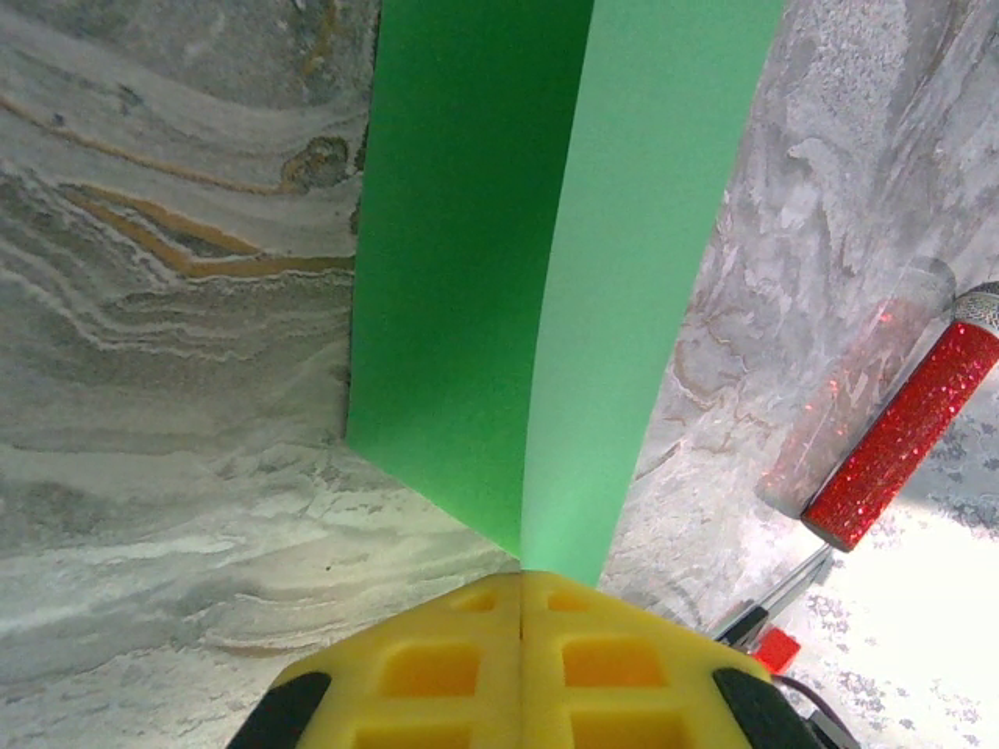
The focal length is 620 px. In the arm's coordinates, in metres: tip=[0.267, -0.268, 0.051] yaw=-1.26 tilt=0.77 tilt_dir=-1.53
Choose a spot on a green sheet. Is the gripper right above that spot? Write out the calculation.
Green sheet: pixel (542, 183)
Going straight down, the gripper lands at: (377, 473)
Error right in the image: about 0.013 m
Error up in the image: about 0.059 m
Image right, in the arm's axes = (cos(yaw), sin(yaw)) = (cos(-1.26), sin(-1.26)) = (0.306, -0.952)
Image up, in the arm's axes = (-sin(yaw), cos(yaw)) = (0.952, 0.306)
Move = error right * image right + error up * image up = 0.013 * (0.306, -0.952) + 0.059 * (0.952, 0.306) = (0.060, 0.006) m
Goal = tip + move = (0.267, -0.268) + (0.060, 0.006) = (0.327, -0.262) m
Distance to move = sqrt(0.060^2 + 0.006^2) = 0.060 m
Lined up (within 0.02 m)? 0.060 >= 0.02, so no
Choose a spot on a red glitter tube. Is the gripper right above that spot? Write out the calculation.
Red glitter tube: pixel (921, 412)
Going straight down, the gripper lands at: (377, 473)
Error right in the image: about 0.403 m
Error up in the image: about -0.198 m (measured parallel to the ground, though from here the point appears above the landing spot)
Image right, in the arm's axes = (cos(yaw), sin(yaw)) = (cos(-1.26), sin(-1.26)) = (0.306, -0.952)
Image up, in the arm's axes = (-sin(yaw), cos(yaw)) = (0.952, 0.306)
Move = error right * image right + error up * image up = 0.403 * (0.306, -0.952) + (-0.198) * (0.952, 0.306) = (-0.065, -0.444) m
Goal = tip + move = (0.267, -0.268) + (-0.065, -0.444) = (0.202, -0.712) m
Distance to move = sqrt((-0.065)^2 + (-0.444)^2) = 0.449 m
Lined up (within 0.02 m)? 0.449 >= 0.02, so no
